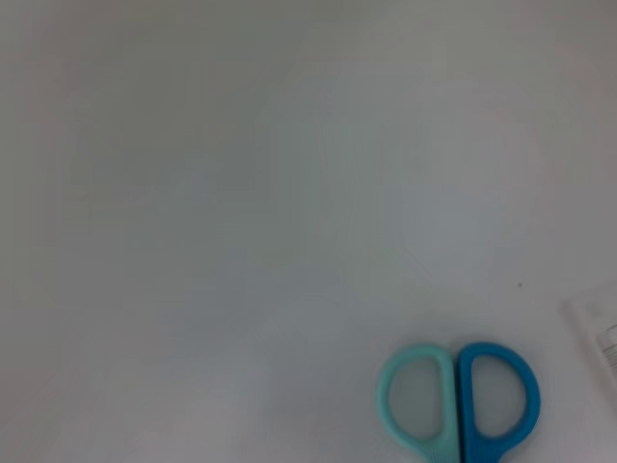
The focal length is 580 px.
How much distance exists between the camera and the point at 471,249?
0.207 metres

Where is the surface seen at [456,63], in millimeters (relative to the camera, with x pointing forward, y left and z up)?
(221, -53, 64)

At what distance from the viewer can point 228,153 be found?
8.67 inches

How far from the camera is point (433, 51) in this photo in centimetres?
22.2

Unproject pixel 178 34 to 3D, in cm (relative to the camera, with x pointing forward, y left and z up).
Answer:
(23.1, 5.4, 7.8)

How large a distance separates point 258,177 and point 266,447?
0.095 meters

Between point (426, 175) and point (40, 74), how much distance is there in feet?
0.510

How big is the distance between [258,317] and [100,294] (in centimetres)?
5.9

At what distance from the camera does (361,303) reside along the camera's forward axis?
206 mm

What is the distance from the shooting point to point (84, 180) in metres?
0.222

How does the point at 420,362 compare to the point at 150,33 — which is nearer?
the point at 420,362

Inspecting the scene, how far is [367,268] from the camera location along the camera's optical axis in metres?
0.208

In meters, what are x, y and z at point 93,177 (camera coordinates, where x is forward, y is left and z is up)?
(0.222, 0.084, 0.021)

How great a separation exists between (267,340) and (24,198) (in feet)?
0.352

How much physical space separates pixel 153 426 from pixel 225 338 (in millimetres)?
38

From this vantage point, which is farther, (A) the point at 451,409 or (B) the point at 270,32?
(B) the point at 270,32

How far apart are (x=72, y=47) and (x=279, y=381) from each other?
0.153m

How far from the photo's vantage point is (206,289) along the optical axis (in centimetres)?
21.0

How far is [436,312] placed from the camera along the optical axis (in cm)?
20.3

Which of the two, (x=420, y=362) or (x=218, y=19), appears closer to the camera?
(x=420, y=362)

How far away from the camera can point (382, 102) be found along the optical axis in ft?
0.721
